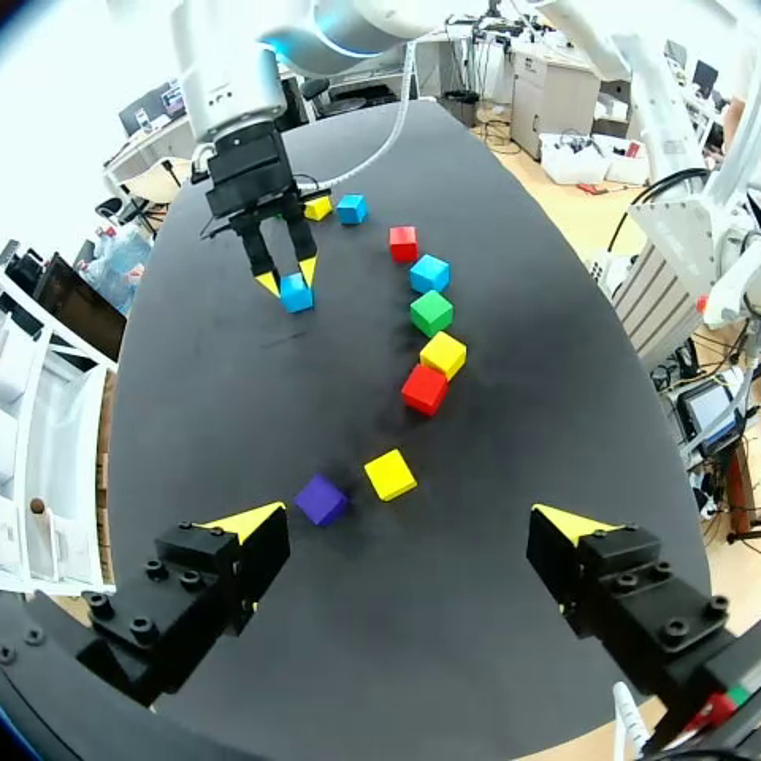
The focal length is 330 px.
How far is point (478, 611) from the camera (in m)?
0.229
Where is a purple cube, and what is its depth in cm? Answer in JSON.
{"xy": [319, 498], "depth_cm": 25.4}
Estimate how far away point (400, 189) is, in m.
0.445
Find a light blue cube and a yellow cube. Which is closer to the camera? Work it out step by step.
Light blue cube: at (432, 273), depth ~ 33.0 cm
Yellow cube: at (389, 474), depth ~ 25.8 cm
Compare the depths: 25.8 < 33.0
Answer: yellow cube
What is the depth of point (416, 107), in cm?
59.5
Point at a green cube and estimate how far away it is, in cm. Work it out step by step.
Pixel: (432, 309)
Endpoints: (414, 324), (449, 302)
Size in the image = sqrt((449 - 414)**2 + (324 - 302)**2) = 41 px
Physical size ~ 4.0 cm
Distance from the camera = focal length * physical size / size in the image = 330 * 4.0 / 41 = 32.2 cm
